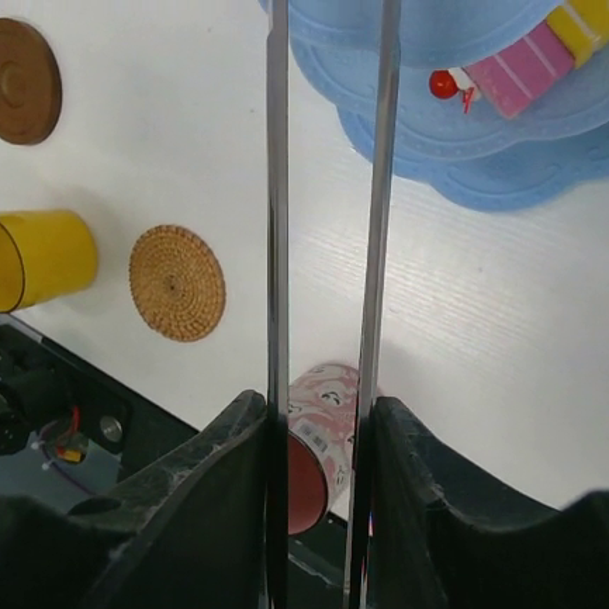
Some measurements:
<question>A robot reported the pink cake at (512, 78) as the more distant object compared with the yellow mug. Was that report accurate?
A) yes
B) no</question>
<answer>B</answer>
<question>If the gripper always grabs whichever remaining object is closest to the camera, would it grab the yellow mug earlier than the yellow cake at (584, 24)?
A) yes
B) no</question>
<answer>B</answer>
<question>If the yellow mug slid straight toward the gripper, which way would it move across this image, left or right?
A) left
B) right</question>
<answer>B</answer>
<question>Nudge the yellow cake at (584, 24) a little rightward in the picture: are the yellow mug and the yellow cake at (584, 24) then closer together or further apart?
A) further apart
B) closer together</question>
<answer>A</answer>
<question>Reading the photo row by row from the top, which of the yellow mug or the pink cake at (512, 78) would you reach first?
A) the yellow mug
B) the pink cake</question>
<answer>B</answer>
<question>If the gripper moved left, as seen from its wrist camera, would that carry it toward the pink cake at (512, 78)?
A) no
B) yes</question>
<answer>A</answer>
